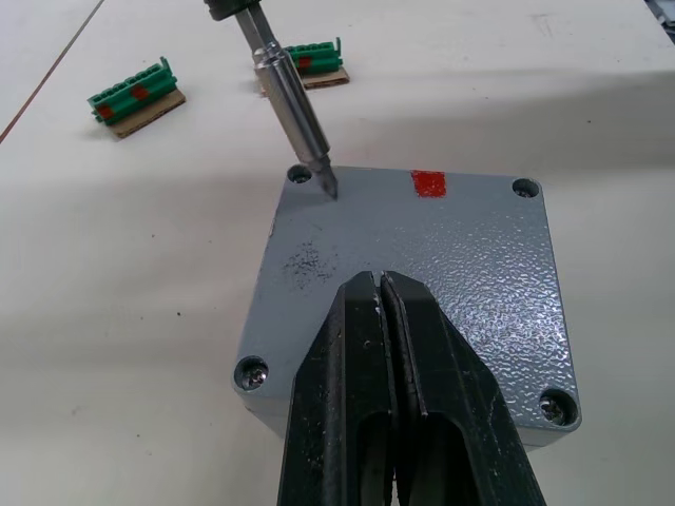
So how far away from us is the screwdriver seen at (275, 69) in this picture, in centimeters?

The depth of the screwdriver seen at (275, 69) is 10.2 centimeters.

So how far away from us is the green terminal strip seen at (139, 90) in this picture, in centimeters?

The depth of the green terminal strip seen at (139, 90) is 22.6 centimeters.

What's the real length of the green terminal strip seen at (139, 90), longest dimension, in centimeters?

At full length, the green terminal strip seen at (139, 90) measures close to 4.8 centimeters.

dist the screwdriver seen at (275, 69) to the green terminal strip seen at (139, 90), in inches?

Measured in 3D, the distance from the screwdriver seen at (275, 69) to the green terminal strip seen at (139, 90) is 6.4 inches.

